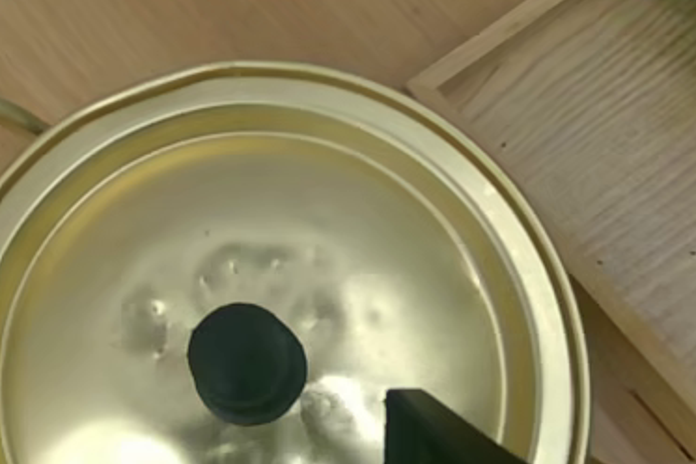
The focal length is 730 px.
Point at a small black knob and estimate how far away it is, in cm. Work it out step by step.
Pixel: (247, 360)
Edges: (205, 404), (284, 325)
Apparent span = sqrt((284 - 205)^2 + (404 - 325)^2) = 112 px
Actual span ≈ 2.5 cm
Distance from the camera = focal length * actual span / apparent span = 730 * 2.5 / 112 = 16.3 cm
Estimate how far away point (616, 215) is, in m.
0.257
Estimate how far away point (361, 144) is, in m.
0.204
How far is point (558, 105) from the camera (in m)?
0.269
